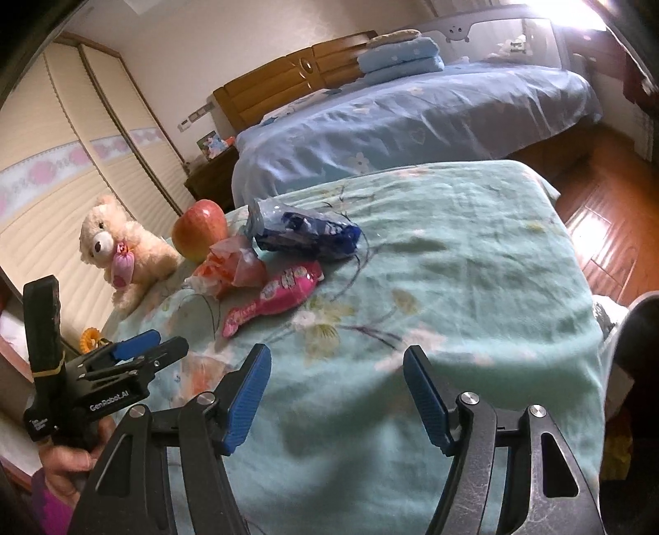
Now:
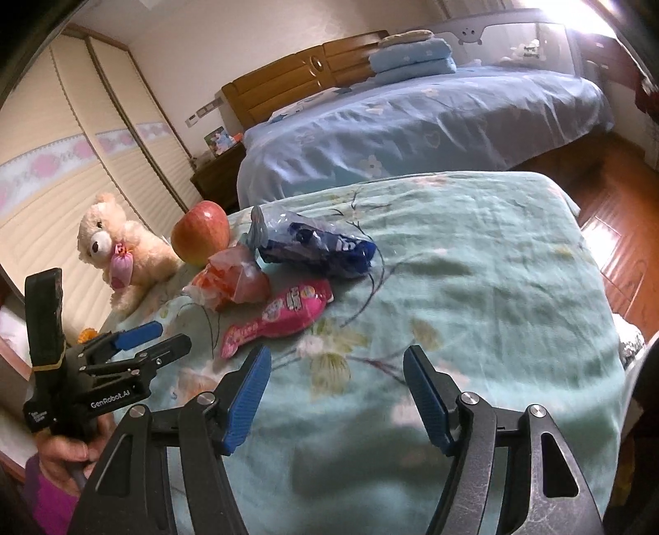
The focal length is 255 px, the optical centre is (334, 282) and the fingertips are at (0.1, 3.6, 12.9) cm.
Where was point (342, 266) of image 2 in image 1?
[330, 248]
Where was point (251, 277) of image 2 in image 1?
[249, 262]
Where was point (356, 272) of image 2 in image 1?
[343, 253]
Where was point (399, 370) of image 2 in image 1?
[383, 333]
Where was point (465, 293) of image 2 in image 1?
[441, 265]
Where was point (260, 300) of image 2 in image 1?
[257, 285]
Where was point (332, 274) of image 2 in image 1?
[322, 255]
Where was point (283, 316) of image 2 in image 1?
[279, 295]
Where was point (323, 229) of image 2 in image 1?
[313, 217]
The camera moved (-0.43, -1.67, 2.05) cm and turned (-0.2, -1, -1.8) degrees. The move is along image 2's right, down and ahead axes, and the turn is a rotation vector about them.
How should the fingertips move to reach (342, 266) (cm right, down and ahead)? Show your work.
Same point in image 1: (330, 248)
Lens distortion: small
With the camera's turn undone = (330, 248) rotated by (0.2, 1, 1.8) degrees = (336, 247)
Shift in y = 247 - 266 = -19 px
Pixels from centre = 247 - 282 = -35 px
Depth = (focal length * move down - pixels from centre * move ahead) / shift = (255 * (-1.67) - (-35) * 2.05) / (-19) = (-425.85 - (-71.75)) / (-19) = -354.1 / (-19) = 18.6 cm
Right of the camera = (x - centre x) * depth / focal length = (342 - 334) * 18.6 / 255 = 0.6 cm
Down from the camera = (y - centre y) * depth / focal length = (266 - 282) * 18.6 / 255 = -1.2 cm
From the fingertips = (right, down, depth) - fingertips = (0.6, -1.2, 18.6) - (0.1, 3.6, 12.9) = (0.5, -4.8, 5.7) cm
Between the fingers? no
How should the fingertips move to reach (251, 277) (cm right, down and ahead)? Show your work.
Same point in image 1: (249, 262)
Lens distortion: too large to triangulate
Estimated depth ~ 19.4 cm
Right of the camera ~ -6.6 cm
Down from the camera ~ -0.4 cm
From the fingertips = (right, down, depth) - fingertips = (-6.6, -0.4, 19.4) - (0.1, 3.6, 12.9) = (-6.7, -4.0, 6.5) cm
Between the fingers? no
